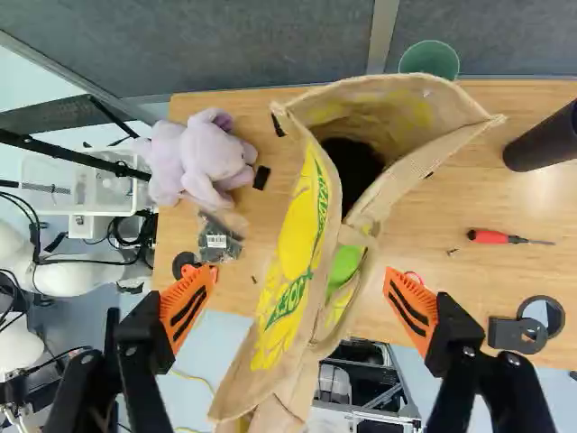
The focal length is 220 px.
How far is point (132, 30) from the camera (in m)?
0.464
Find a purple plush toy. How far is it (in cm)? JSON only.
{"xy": [200, 156], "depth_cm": 42.7}
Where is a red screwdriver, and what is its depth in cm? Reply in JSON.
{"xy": [491, 236], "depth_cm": 43.6}
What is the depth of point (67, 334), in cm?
164.5
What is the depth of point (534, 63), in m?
0.443
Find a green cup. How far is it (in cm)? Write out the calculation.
Position in the image: (429, 60)
Opposite edges: (403, 54), (459, 62)
Span in the image = √((459 - 403)² + (62 - 54)²) = 57 px
Actual span ≈ 9.6 cm
Depth = focal length · actual span / span in the image = 220 · 9.6 / 57 = 37.1 cm
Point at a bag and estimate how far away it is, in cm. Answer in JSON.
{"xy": [293, 262], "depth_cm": 40.0}
